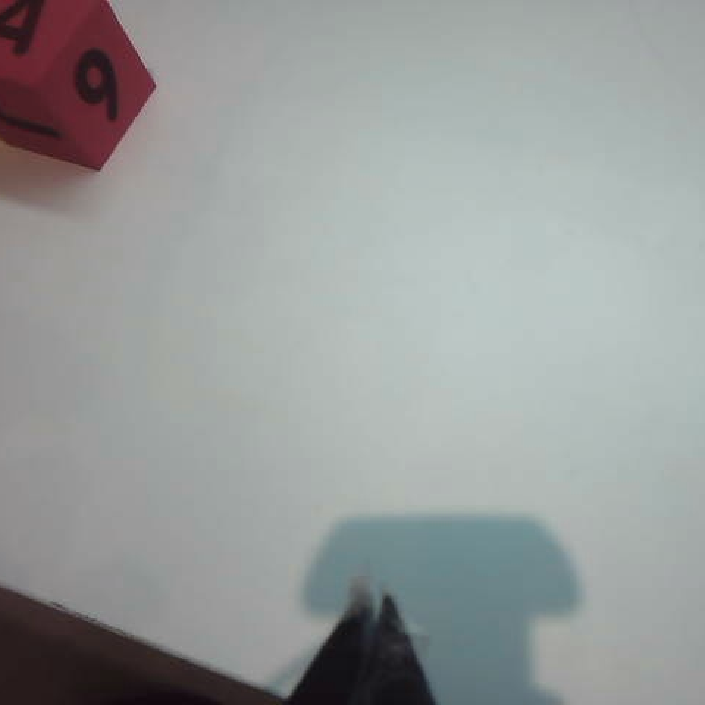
**Question:** To reach the red block, how far do I go left or right, up or down, forward or back? (in inches) Reply in plain English.
**Answer:** To get to the red block: 5.5 inches to the left, 1.6 inches up and 8.1 inches forward.

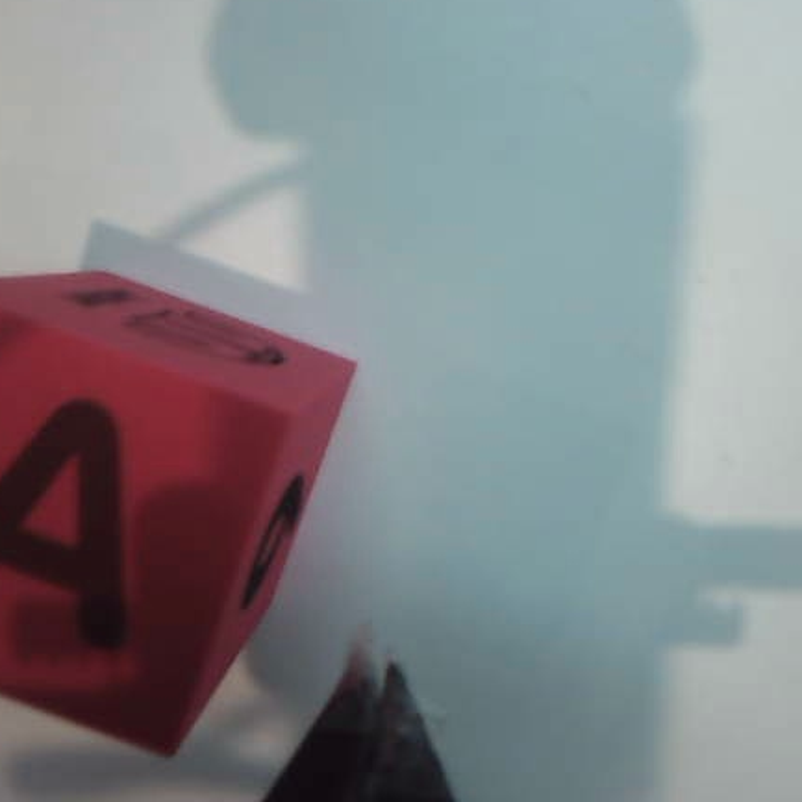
**Question:** To reach the red block, how far do I go left or right, up or down, forward or back? (in inches) Reply in plain English.
**Answer:** To get to the red block: 1.5 inches to the left, 0.5 inches up and 1.0 inches forward.

